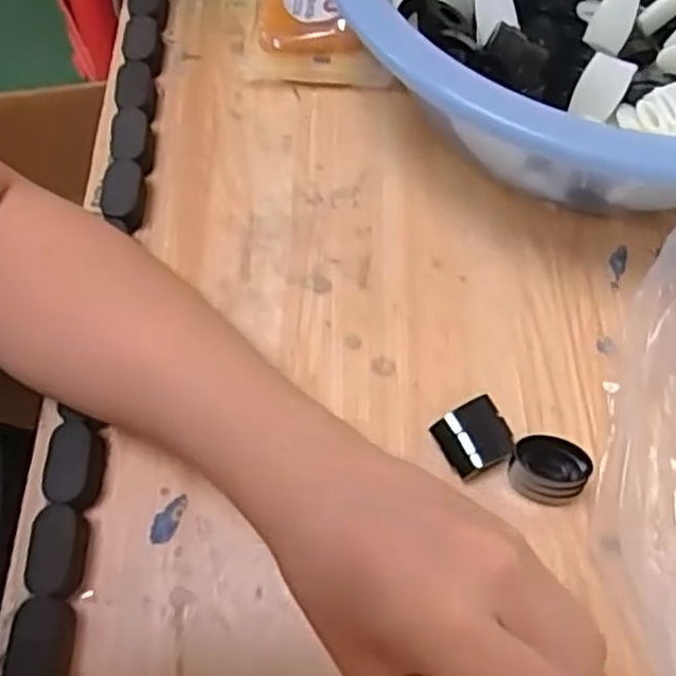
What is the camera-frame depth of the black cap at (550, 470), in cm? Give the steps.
Edge pixels: (507, 468), (594, 468)
True size across the line of sight ≈ 3.9 cm
Size in pixels = 594 − 507 = 87 px
Focal length ≈ 740 px
Depth = focal length × true size ÷ size in pixels = 740 × 3.9 ÷ 87 = 33.2 cm
